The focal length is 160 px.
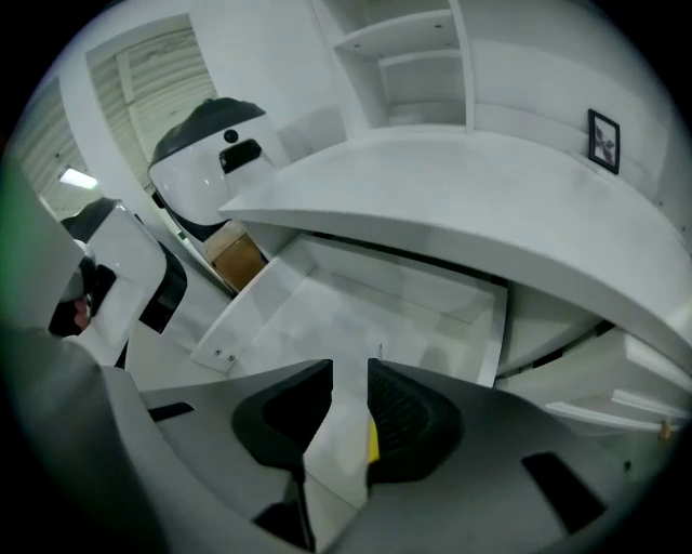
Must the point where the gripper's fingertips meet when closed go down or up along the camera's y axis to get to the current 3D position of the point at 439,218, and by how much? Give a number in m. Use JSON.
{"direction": "up", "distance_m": 0.082}

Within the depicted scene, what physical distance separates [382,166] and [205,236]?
0.695m

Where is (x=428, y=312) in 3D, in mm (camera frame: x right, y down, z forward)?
(128, 55, 242)

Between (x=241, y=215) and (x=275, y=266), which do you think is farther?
(x=275, y=266)

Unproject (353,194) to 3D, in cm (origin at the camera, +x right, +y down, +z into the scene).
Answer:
(0.3, -5.9, 10.7)

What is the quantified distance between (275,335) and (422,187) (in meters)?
0.309

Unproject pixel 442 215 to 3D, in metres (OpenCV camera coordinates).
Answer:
(0.046, -0.031, 0.071)

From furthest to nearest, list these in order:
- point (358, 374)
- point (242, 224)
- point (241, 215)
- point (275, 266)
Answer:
point (275, 266) > point (242, 224) > point (358, 374) > point (241, 215)

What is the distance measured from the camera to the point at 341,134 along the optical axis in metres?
0.592

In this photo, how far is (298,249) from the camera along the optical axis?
0.322 m

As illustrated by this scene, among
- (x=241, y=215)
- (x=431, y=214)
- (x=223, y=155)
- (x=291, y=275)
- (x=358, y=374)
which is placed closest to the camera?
(x=431, y=214)

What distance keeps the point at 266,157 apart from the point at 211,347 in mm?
710

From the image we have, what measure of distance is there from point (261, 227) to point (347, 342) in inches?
9.78

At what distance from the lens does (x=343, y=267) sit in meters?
0.298

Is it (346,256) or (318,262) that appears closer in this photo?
(346,256)

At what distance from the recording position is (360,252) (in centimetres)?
23.8

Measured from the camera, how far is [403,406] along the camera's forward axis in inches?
2.47

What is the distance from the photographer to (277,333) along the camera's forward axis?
280 millimetres

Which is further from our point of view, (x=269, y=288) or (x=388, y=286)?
(x=269, y=288)

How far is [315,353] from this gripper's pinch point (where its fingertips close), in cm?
16.0

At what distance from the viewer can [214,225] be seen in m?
0.494

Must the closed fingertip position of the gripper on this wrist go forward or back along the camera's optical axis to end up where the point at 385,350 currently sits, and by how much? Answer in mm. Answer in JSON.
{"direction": "forward", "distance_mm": 120}

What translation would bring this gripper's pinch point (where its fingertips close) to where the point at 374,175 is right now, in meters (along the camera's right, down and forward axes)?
(0.029, -0.140, 0.017)

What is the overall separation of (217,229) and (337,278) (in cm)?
53.6

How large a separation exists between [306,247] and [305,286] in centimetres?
8.3

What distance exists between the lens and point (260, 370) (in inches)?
9.47

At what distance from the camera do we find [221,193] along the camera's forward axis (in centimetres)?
46.0
